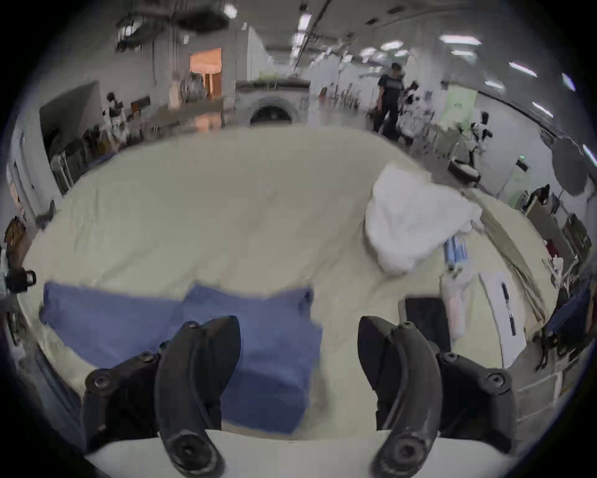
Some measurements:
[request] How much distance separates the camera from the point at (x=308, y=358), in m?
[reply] 0.172 m
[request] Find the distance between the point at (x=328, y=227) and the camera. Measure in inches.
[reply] 12.2 in
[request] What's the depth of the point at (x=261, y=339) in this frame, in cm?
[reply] 17.9 cm
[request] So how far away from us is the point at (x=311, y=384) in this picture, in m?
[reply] 0.155 m
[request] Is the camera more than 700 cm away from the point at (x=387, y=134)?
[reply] no
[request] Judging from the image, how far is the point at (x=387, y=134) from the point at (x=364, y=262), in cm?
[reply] 426.2 cm
